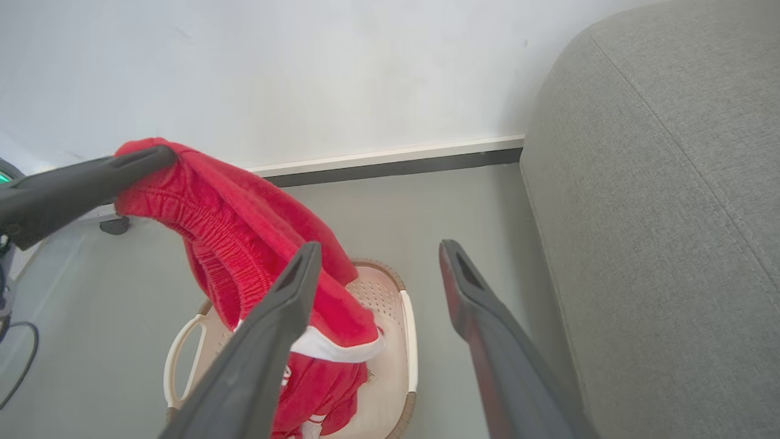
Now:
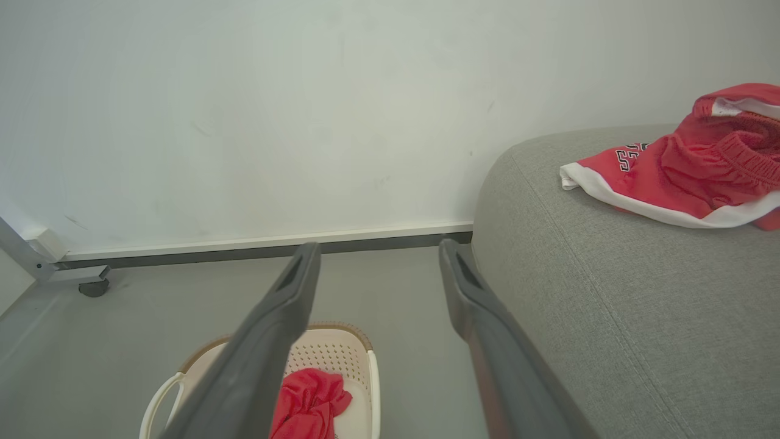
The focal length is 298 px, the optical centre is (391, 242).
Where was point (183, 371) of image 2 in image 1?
[203, 312]
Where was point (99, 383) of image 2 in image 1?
[133, 320]
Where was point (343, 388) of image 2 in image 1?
[375, 323]
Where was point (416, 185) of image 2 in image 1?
[453, 91]
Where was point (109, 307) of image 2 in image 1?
[133, 245]
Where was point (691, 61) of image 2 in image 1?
out of view
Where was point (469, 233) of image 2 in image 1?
[519, 149]
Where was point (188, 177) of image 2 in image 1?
[185, 96]
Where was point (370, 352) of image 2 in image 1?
[403, 292]
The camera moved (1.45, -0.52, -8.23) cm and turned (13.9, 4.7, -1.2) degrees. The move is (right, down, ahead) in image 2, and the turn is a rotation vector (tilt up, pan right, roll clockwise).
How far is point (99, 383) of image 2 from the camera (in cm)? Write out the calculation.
Match in image 1: (133, 320)
Lens distortion: too large to triangulate
Estimated depth ~ 60.1 cm
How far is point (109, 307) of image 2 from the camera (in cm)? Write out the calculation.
Match in image 1: (133, 245)
Lens distortion: too large to triangulate
Estimated depth ~ 75.2 cm
